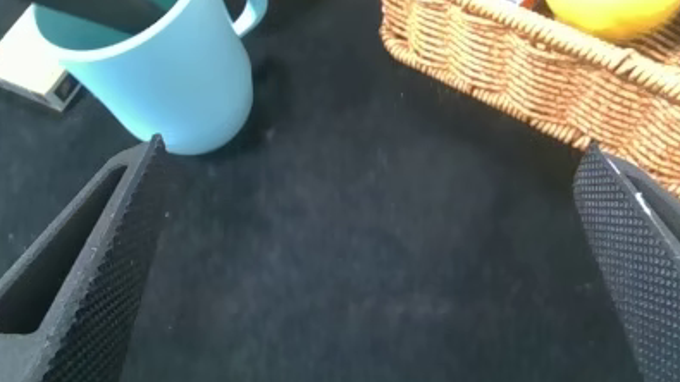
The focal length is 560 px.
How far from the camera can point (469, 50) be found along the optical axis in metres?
0.26

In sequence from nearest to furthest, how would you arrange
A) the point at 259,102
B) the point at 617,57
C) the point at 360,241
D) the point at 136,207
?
the point at 136,207
the point at 617,57
the point at 360,241
the point at 259,102

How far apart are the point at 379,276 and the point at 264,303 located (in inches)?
2.13

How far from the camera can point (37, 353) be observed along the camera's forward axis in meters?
0.07

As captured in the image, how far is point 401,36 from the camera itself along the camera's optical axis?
29.7cm

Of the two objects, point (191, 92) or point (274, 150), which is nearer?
point (191, 92)

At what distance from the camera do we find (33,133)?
32.7cm

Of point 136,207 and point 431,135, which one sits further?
point 431,135

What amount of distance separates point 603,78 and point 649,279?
0.476 ft

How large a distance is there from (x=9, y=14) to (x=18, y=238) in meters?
0.18

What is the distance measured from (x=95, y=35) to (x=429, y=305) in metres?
0.20

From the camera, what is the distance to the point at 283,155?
29.0 centimetres

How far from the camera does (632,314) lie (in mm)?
98

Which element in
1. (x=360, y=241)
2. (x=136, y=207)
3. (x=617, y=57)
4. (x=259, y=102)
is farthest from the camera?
(x=259, y=102)

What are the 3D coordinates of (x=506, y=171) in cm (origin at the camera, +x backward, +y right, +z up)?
(-26.5, 7.9, 0.9)

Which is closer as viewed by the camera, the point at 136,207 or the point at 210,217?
the point at 136,207

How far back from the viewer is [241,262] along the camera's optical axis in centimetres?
26.7

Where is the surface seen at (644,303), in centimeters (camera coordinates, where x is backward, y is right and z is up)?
(-9.4, 5.1, -1.9)

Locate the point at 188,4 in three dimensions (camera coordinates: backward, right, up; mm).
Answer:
(-215, -59, 72)

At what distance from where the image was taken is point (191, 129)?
27.1 centimetres

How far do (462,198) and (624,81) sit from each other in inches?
3.34

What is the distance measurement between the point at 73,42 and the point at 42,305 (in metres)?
0.19

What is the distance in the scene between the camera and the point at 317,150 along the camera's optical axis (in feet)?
0.94
